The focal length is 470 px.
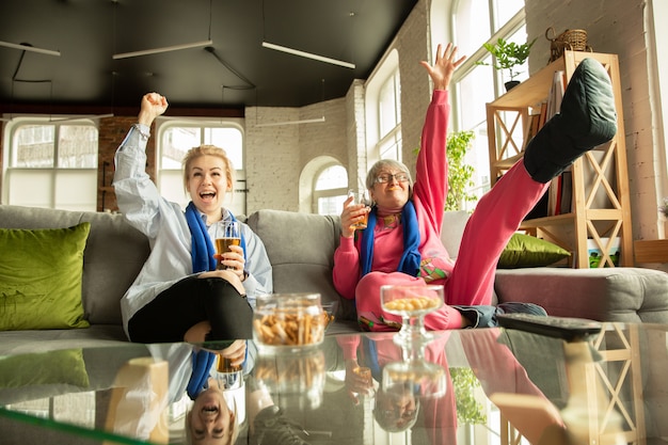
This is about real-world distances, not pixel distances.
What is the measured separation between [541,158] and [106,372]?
1.25m

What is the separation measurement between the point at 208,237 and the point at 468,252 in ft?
3.17

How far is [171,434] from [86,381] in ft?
1.07

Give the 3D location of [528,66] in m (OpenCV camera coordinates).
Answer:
(1.39, -1.11, 3.36)

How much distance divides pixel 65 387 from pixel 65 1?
635 centimetres

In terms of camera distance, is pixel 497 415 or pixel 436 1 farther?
pixel 436 1

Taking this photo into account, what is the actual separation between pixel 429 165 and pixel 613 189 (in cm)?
112

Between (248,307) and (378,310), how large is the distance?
438mm

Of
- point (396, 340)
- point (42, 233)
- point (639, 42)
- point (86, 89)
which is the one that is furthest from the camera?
point (86, 89)

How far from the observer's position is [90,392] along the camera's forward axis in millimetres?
638

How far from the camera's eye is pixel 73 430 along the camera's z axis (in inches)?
18.8

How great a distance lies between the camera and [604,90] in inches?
52.6

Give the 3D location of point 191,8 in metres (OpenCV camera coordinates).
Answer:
(-1.77, -2.66, 5.84)

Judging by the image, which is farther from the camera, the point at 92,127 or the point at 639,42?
the point at 92,127

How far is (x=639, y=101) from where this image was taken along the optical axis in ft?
7.80

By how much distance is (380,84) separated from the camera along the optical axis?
7660 millimetres

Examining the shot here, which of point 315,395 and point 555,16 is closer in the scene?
point 315,395

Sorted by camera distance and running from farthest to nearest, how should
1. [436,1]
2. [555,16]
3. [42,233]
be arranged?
[436,1] > [555,16] > [42,233]

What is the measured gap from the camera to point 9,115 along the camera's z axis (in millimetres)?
8773

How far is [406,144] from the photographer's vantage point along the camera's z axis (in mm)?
6039

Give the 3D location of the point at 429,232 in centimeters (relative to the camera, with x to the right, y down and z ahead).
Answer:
(40, 4, 197)

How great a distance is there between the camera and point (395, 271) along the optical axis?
6.12 ft

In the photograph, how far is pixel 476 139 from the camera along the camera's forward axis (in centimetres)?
488
